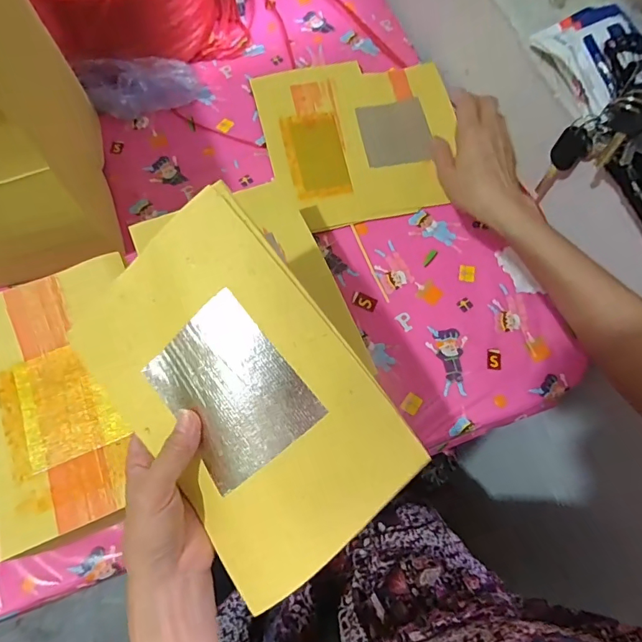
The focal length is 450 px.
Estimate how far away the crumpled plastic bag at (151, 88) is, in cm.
58.9
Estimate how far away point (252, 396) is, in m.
0.282
